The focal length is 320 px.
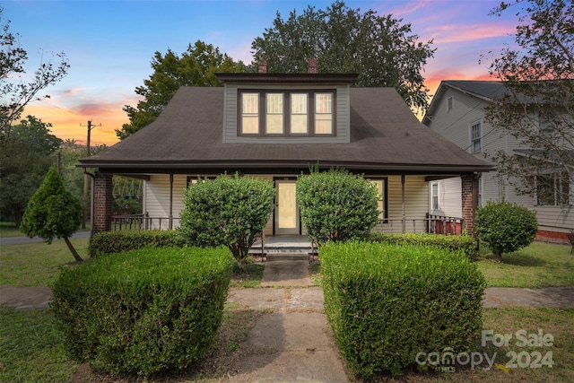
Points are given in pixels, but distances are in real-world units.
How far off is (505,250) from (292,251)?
6.45 meters

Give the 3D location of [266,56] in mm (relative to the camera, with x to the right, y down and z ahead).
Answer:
(-1871, -12555, 29344)

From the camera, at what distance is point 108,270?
353 cm

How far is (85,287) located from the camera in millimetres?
3184

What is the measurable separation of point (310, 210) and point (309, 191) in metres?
0.47

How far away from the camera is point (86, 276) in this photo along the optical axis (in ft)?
10.9

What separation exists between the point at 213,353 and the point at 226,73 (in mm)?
10369

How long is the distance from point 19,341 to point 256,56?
2978cm

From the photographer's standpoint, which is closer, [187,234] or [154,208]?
[187,234]

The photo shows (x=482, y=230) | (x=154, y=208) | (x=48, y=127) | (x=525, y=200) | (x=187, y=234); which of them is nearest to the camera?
(x=187, y=234)

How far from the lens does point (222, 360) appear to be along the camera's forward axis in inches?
148

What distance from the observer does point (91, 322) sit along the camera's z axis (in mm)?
3213

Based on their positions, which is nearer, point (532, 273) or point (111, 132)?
point (532, 273)

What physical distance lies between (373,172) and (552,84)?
6514 mm

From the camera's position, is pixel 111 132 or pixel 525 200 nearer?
pixel 525 200

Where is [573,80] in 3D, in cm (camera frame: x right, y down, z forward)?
(495, -192, 546)

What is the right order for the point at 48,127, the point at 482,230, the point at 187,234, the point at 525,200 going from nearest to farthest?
the point at 187,234 < the point at 482,230 < the point at 525,200 < the point at 48,127

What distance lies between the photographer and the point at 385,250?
4.29 m

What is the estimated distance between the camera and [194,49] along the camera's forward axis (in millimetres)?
27422

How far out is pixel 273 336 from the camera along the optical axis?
4441 millimetres

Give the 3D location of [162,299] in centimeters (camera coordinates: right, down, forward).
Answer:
(-122, 106, 311)

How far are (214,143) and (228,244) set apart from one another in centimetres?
554

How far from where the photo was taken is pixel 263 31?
3055cm
